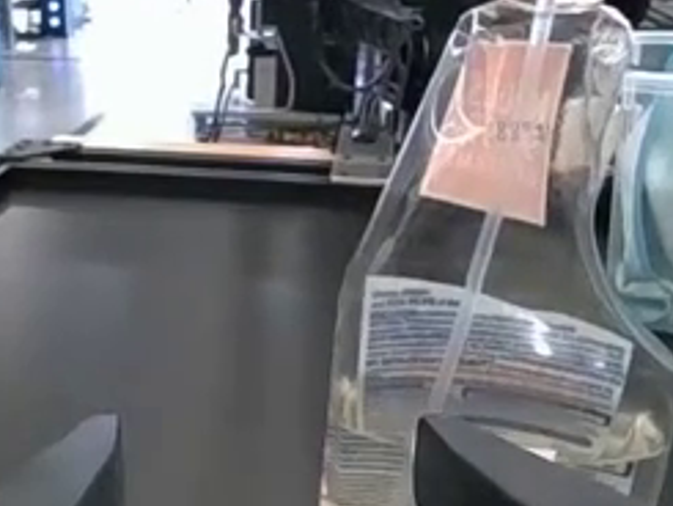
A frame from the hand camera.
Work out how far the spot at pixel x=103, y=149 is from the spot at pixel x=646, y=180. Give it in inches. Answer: 19.1 inches
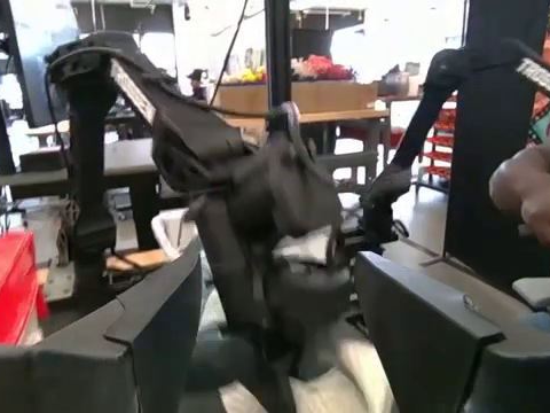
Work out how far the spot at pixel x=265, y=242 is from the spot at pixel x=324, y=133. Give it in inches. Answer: 90.3 inches
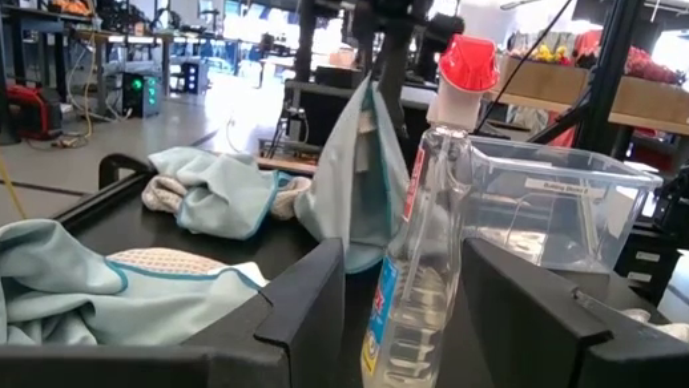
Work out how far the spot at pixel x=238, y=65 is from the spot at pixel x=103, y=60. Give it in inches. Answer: 56.4 inches
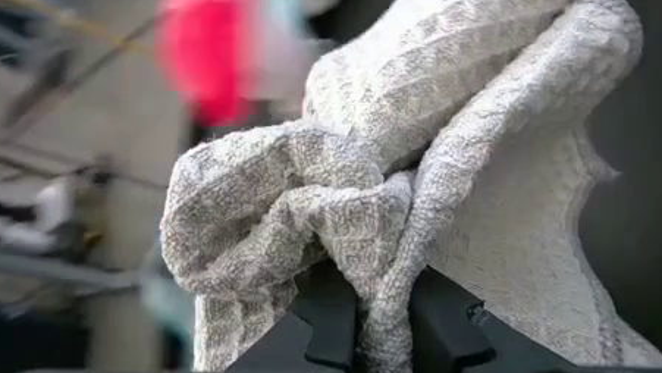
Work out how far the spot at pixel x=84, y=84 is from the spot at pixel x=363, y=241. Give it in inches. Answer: 165.3 inches
